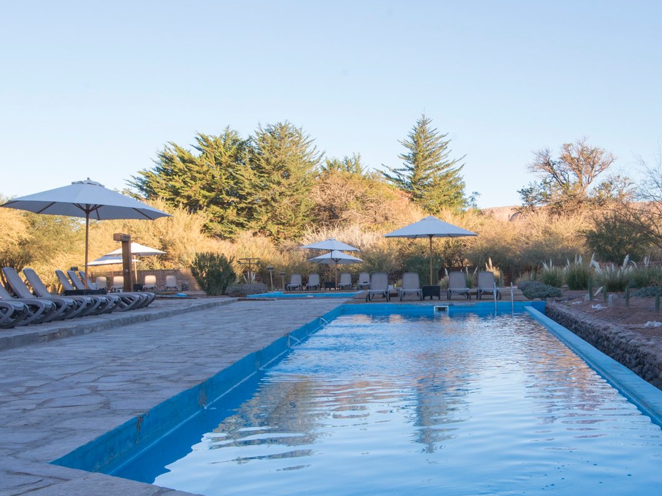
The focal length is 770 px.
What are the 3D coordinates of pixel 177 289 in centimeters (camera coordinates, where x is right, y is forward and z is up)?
(-408, 2219, -119)

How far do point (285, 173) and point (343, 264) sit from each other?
41.0ft

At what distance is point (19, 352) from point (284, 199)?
27967mm

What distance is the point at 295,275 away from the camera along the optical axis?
2278 cm

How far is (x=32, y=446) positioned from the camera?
3.53 metres

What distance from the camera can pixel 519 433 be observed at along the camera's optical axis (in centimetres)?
472

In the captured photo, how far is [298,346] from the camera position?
10.4 meters

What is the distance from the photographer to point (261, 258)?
80.8 ft

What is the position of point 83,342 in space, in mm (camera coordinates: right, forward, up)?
(-2704, 9160, -1087)

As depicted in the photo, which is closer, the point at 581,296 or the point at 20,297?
the point at 20,297

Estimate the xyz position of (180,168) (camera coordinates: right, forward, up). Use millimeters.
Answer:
(-6521, 36934, 3457)

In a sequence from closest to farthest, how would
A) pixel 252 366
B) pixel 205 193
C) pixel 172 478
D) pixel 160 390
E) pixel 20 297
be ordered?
pixel 172 478 < pixel 160 390 < pixel 252 366 < pixel 20 297 < pixel 205 193

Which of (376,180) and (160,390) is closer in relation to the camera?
(160,390)

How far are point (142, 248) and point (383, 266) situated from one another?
6.85 metres

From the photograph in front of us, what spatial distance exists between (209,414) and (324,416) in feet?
2.79

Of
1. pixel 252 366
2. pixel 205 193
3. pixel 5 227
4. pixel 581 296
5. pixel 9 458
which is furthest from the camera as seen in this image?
pixel 205 193

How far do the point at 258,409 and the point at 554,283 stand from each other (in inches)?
525

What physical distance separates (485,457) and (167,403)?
1.90 meters

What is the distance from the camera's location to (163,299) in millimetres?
19096

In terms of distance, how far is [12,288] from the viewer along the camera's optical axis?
38.9 ft

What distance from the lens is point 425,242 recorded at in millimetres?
23904

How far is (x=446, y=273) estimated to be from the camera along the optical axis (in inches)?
839

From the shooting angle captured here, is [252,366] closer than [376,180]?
Yes
